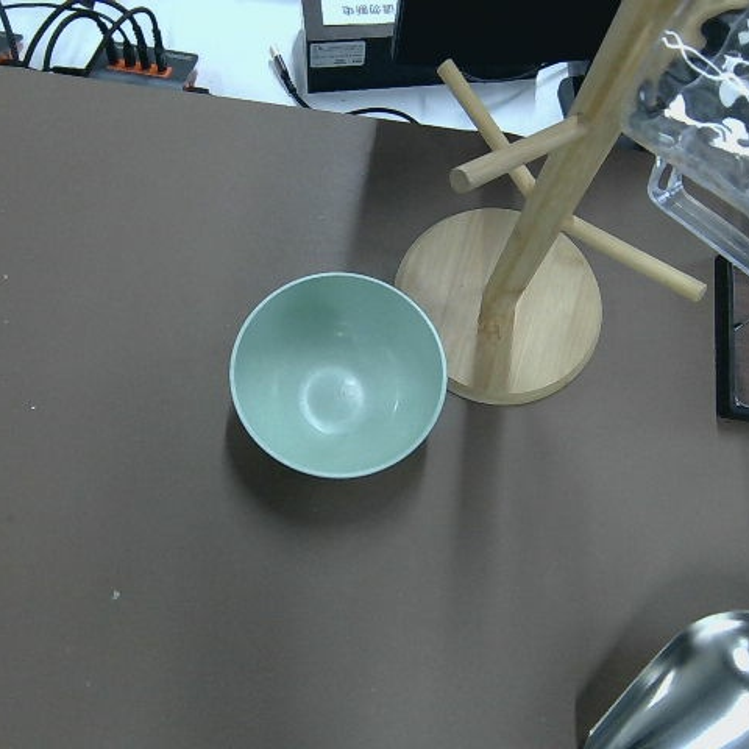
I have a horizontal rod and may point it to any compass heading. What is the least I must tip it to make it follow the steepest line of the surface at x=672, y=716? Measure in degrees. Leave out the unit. 4
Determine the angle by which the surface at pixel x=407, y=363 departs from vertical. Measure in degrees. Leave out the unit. 37
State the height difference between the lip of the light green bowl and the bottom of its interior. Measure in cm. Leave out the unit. 4.7
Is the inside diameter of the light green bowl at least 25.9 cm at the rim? No
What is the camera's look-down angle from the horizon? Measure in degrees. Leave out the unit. 71
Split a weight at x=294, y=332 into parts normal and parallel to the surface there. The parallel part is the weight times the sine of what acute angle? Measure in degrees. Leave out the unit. 52
